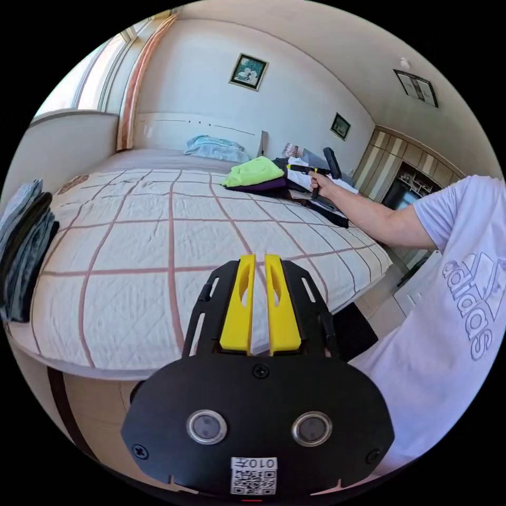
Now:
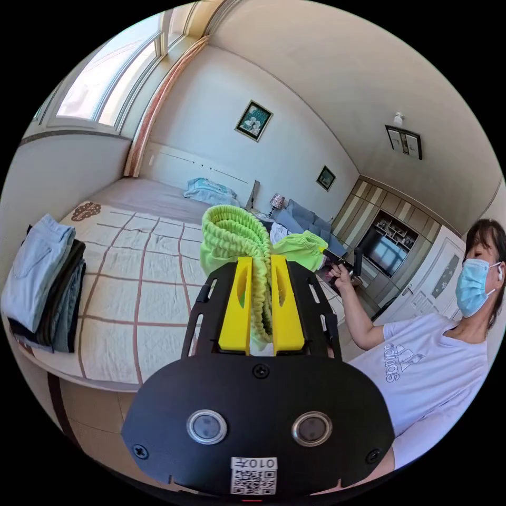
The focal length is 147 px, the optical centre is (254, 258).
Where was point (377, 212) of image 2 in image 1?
[399, 164]
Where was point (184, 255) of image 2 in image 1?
[176, 192]
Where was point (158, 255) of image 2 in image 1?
[143, 196]
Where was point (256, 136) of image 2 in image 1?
[254, 86]
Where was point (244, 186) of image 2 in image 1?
[250, 138]
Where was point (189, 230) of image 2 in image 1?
[188, 174]
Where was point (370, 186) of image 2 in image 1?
[388, 137]
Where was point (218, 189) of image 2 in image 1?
[222, 143]
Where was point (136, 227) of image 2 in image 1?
[123, 180]
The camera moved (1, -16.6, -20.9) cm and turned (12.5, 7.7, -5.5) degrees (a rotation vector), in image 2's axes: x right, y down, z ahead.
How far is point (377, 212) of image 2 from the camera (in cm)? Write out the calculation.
Same point in image 1: (399, 164)
Lens distortion: too large to triangulate
Depth ≈ 308.2 cm
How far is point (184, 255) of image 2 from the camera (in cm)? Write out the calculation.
Same point in image 1: (176, 192)
Lens distortion: too large to triangulate
Depth ≈ 71.9 cm
